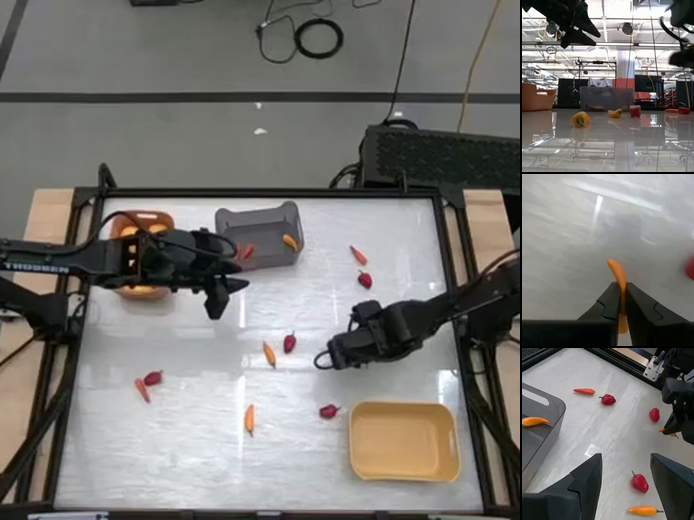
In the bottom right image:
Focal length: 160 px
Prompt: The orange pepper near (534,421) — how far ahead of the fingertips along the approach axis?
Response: 21.1 centimeters

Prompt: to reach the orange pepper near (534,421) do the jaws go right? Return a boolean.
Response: false

